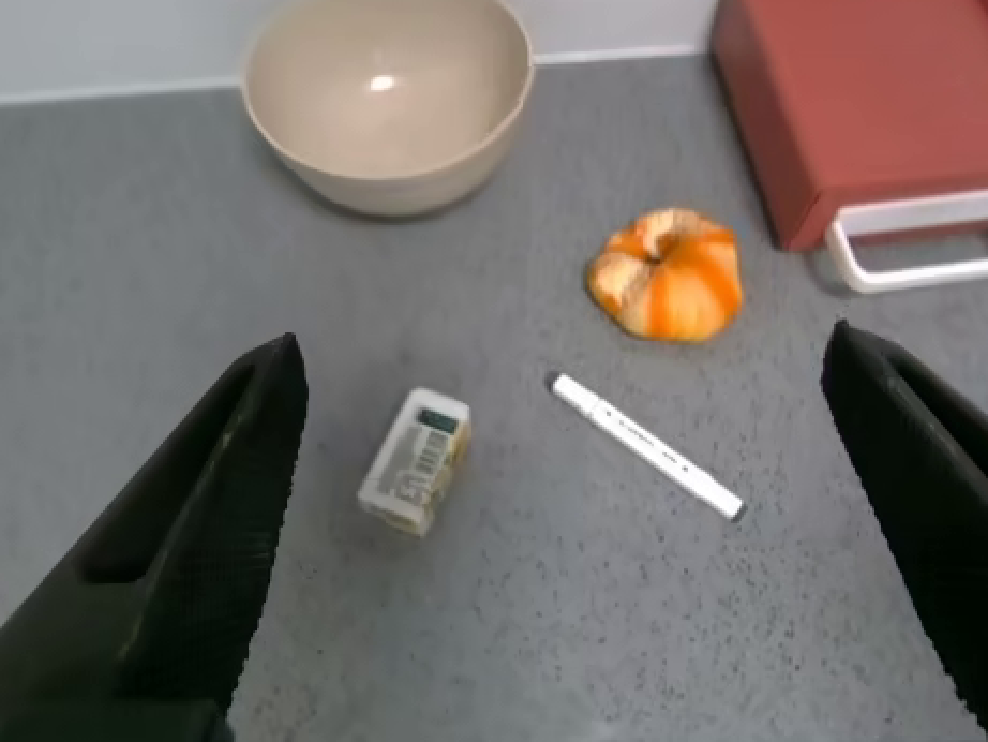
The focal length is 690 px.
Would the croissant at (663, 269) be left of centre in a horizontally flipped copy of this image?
yes

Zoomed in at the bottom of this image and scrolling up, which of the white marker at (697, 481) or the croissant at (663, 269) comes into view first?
the white marker

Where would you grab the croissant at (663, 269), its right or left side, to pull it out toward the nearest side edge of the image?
right

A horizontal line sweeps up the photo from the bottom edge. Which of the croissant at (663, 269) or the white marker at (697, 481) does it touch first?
the white marker

